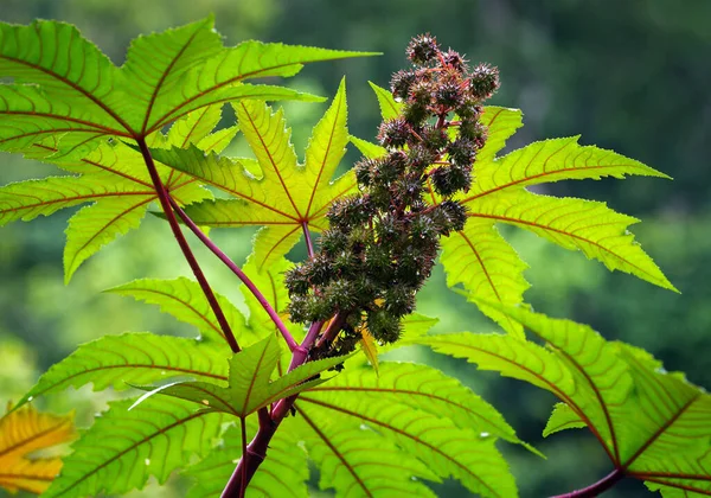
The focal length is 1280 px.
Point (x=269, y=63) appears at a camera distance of 76.2 centimetres.
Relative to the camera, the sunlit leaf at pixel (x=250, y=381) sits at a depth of 74.9 centimetres.
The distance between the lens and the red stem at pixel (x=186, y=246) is 82.4 centimetres.
